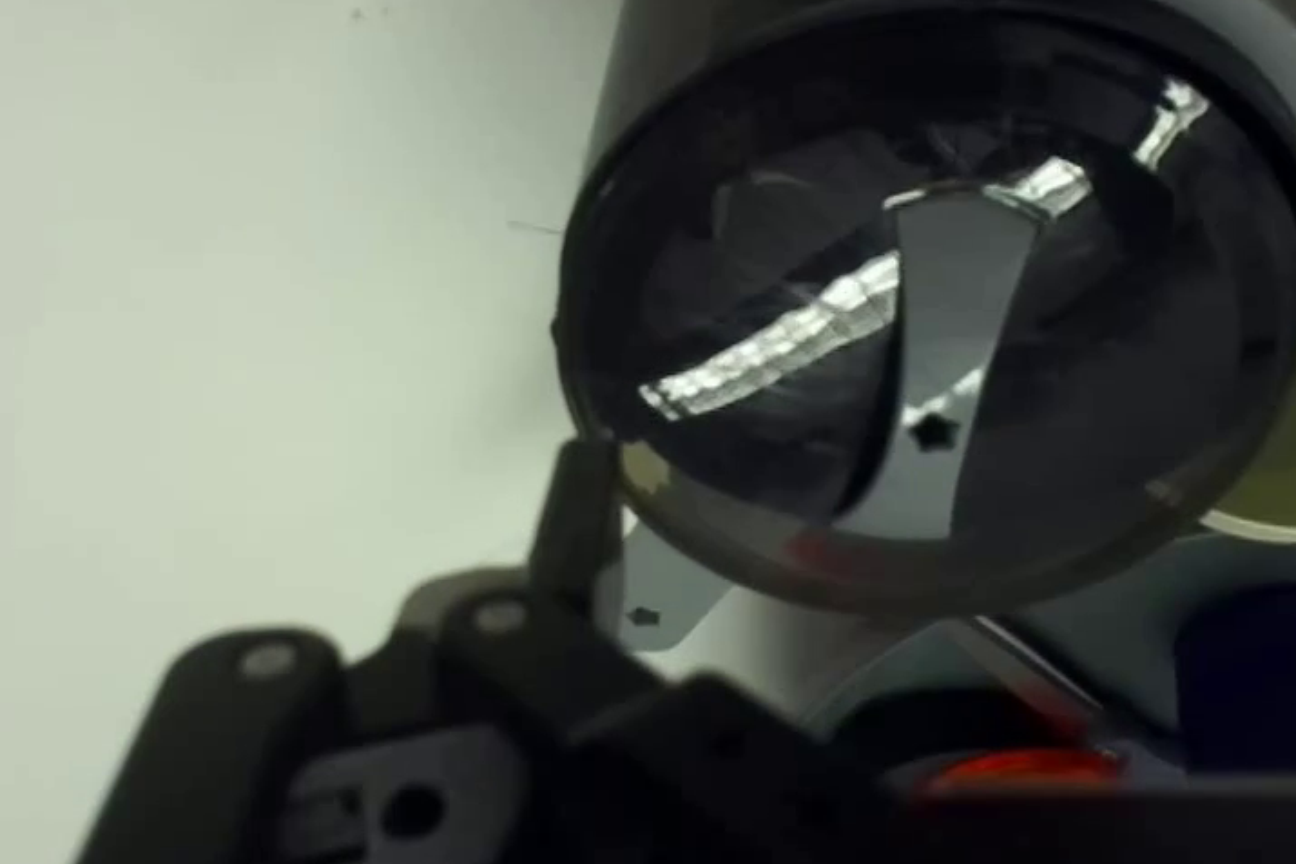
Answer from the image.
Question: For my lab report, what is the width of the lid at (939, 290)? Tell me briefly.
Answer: It's about 10.7 centimeters across.

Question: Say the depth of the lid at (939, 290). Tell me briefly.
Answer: I'd say 17.9 centimeters.

